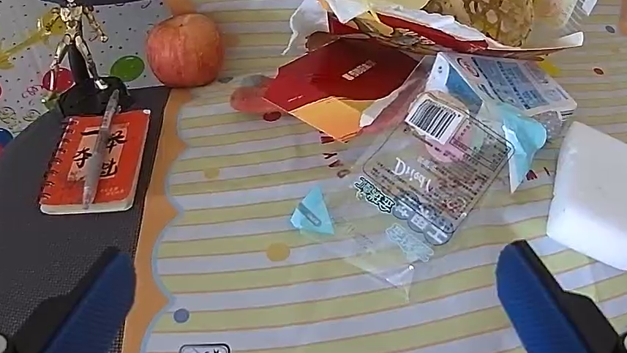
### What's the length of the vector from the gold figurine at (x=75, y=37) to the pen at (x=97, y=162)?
5.3 in

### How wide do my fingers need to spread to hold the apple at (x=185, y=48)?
2.9 in

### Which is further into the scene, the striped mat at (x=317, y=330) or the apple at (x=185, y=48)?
the apple

